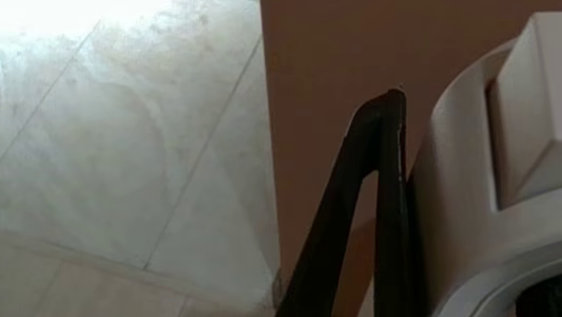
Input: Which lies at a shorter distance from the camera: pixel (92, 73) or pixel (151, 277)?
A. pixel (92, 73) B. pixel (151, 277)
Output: B. pixel (151, 277)
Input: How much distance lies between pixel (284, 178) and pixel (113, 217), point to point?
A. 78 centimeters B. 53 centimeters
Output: B. 53 centimeters
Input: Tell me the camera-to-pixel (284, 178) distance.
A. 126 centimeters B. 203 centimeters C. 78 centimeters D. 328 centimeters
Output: C. 78 centimeters
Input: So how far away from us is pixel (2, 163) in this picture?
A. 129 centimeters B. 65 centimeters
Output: A. 129 centimeters
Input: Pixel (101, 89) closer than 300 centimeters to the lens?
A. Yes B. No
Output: A. Yes
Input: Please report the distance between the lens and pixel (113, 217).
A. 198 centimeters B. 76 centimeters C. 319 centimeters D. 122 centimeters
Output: D. 122 centimeters
